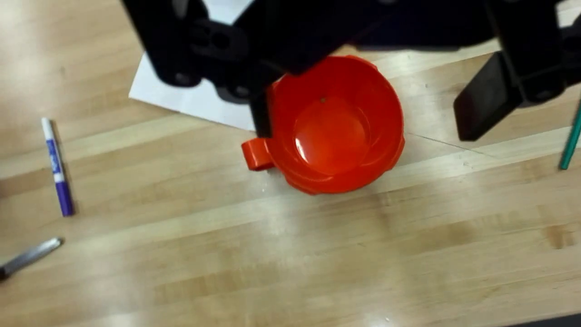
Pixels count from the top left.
Question: please estimate depth for pixel column 243, row 116
Answer: approx. 30.8 centimetres

Question: dist pixel column 273, row 178 to pixel column 243, row 116?
Answer: approx. 6.3 centimetres

Question: how far away is pixel column 470, row 147 from the camera in this shot
Answer: approx. 28.9 centimetres

Question: Please tell me the depth of pixel column 273, row 178 as seen from the camera.
Answer: approx. 30.3 centimetres

